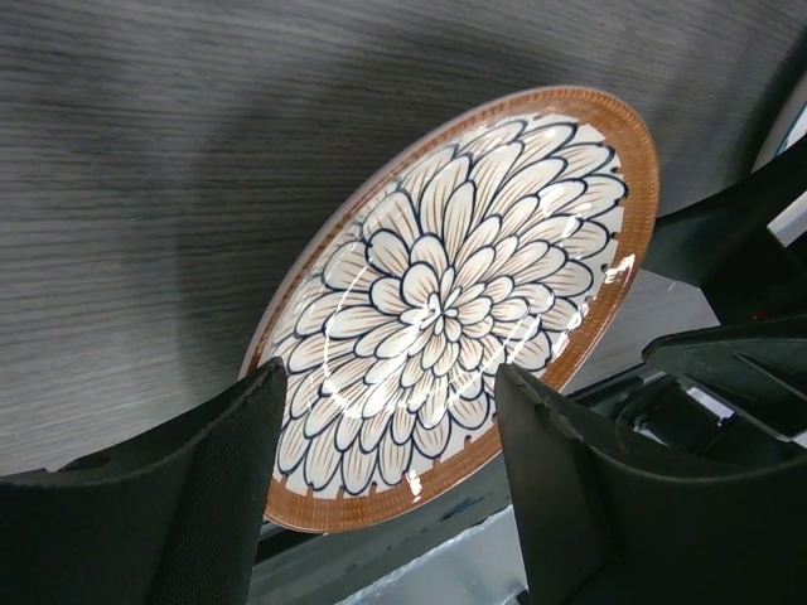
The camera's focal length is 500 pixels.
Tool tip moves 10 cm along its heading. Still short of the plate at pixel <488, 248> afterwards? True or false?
False.
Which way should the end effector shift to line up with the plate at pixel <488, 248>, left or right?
right
